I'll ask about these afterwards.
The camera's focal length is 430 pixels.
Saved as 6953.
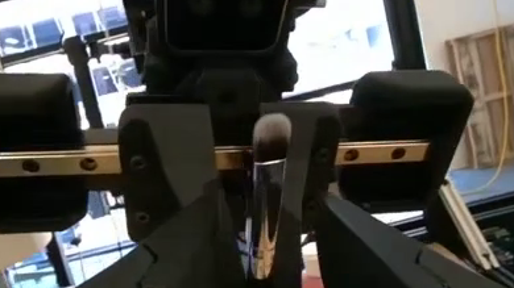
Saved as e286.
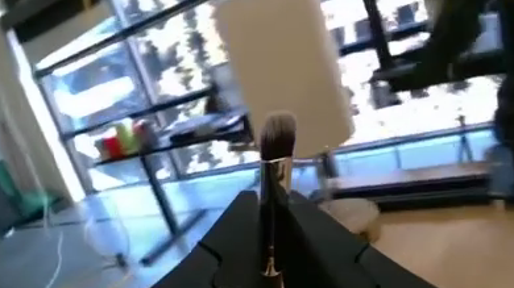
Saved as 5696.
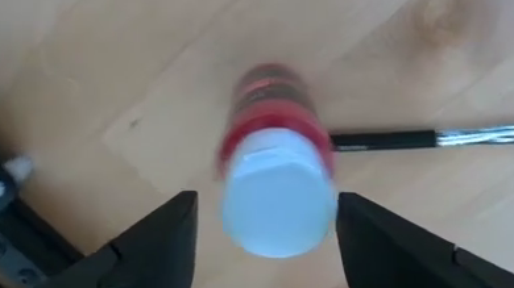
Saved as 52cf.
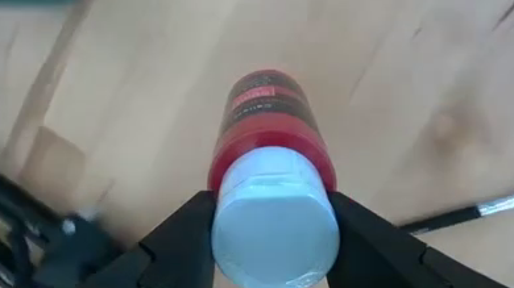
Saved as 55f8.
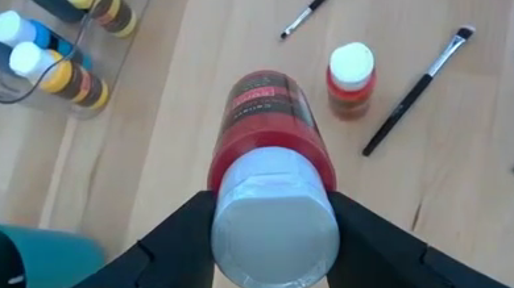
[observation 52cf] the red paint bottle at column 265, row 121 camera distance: 0.4 ft.
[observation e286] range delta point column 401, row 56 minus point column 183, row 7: -7.8 ft.
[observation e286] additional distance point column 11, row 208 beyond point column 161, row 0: 2.7 ft.
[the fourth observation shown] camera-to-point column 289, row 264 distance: 0.3 ft.
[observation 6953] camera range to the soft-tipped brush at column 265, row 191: 0.4 ft.
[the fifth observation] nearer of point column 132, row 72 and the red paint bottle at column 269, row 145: The red paint bottle at column 269, row 145.
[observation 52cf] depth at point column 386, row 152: 0.9 ft.
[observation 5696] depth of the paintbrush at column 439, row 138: 0.6 ft.
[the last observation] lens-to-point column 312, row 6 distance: 1.3 ft.
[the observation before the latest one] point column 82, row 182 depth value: 1.1 ft.
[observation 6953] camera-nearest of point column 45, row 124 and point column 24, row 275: Point column 45, row 124.
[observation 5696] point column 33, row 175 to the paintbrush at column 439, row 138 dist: 0.6 ft.
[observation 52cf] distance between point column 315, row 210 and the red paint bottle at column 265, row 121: 0.1 ft.
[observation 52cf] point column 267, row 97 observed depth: 0.4 ft.
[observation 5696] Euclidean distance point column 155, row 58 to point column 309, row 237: 0.4 ft.
